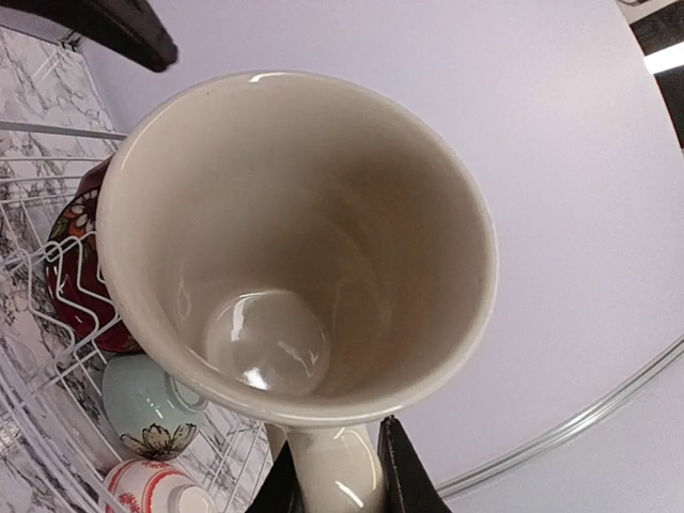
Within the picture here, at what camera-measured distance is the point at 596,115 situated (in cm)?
50.1

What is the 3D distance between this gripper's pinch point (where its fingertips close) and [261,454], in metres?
0.470

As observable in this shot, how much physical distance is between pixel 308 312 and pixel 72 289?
26.4cm

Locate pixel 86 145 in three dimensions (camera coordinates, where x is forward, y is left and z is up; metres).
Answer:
(0.442, 0.363, 0.159)

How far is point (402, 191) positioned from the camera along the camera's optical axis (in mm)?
104

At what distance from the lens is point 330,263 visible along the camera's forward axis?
136 mm

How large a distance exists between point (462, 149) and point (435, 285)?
50.6cm

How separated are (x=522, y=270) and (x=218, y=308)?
0.567 m

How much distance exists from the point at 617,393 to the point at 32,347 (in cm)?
96.7

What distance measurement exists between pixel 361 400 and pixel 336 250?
0.075m

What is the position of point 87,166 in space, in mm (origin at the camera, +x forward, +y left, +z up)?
(430, 347, 124)

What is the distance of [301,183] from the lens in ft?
0.380

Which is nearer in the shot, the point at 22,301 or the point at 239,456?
the point at 22,301

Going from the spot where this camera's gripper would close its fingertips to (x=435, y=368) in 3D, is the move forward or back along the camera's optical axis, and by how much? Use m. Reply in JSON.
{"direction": "back", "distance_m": 0.026}

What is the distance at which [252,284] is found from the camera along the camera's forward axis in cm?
14.2

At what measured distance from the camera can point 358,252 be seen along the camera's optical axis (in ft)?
0.416

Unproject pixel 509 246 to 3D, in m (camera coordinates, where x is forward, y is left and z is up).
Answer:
(0.563, -0.291, 0.013)

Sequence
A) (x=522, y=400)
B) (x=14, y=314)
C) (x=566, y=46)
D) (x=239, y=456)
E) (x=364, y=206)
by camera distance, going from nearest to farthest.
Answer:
(x=364, y=206), (x=14, y=314), (x=239, y=456), (x=566, y=46), (x=522, y=400)

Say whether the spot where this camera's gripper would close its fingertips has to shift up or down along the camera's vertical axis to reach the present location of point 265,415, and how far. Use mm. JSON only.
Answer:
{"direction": "up", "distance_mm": 26}

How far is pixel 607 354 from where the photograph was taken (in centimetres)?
58.8

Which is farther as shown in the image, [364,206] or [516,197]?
[516,197]

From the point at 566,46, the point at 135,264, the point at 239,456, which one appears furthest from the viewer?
the point at 566,46

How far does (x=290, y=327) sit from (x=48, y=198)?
383 millimetres

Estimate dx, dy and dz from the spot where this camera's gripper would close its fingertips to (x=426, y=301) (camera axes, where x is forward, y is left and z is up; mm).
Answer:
(5, -25, 39)

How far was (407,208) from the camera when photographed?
10.5cm

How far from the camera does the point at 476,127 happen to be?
0.529 meters

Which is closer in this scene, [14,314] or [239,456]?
[14,314]
